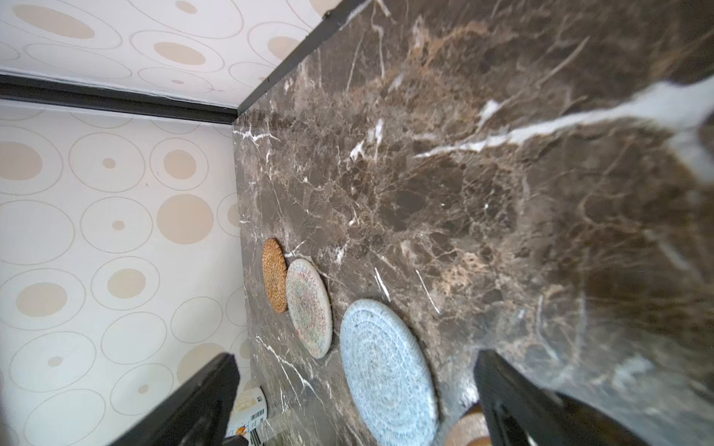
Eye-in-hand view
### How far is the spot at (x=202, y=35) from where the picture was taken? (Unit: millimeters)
~297 millimeters

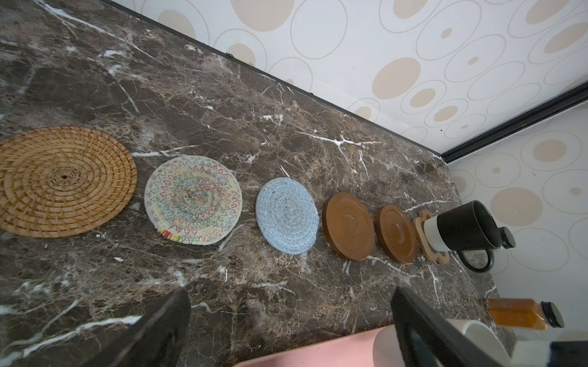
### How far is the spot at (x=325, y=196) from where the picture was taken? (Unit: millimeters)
~361 millimeters

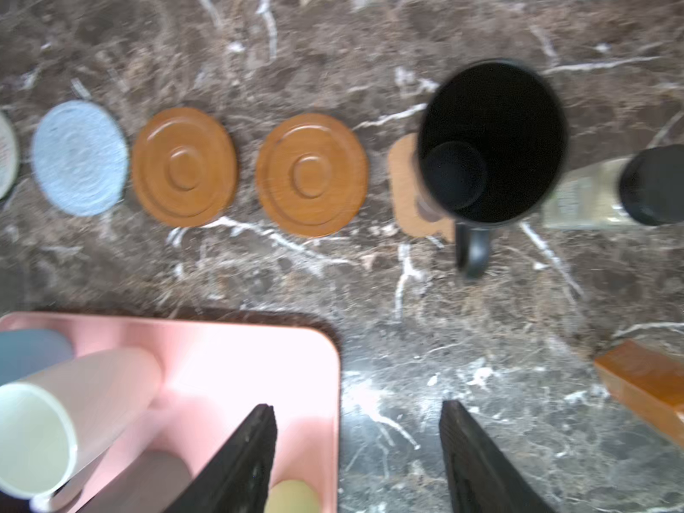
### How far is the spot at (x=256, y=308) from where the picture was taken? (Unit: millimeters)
~302 millimeters

